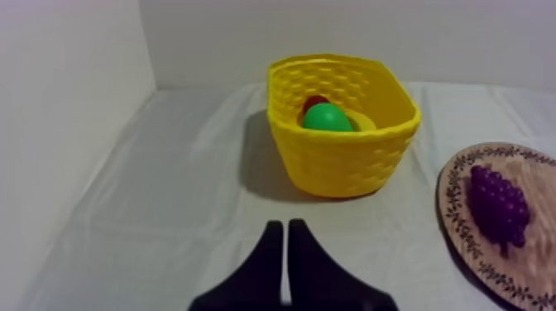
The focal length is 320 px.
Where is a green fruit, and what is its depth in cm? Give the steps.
Position in the image: (328, 118)
Opposite edges: (305, 114), (346, 118)
Apparent size = √((346 − 305)² + (118 − 114)²) = 41 px
Actual size ≈ 6.2 cm
Depth = focal length × actual size / apparent size = 320 × 6.2 / 41 = 48.4 cm
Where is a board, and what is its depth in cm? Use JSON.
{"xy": [542, 183], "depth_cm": 38.7}
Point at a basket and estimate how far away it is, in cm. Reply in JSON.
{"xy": [343, 161], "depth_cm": 36.6}
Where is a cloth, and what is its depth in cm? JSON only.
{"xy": [165, 190], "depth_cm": 46.0}
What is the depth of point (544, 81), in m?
0.618
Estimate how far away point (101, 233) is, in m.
0.400
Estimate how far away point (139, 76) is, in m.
0.663
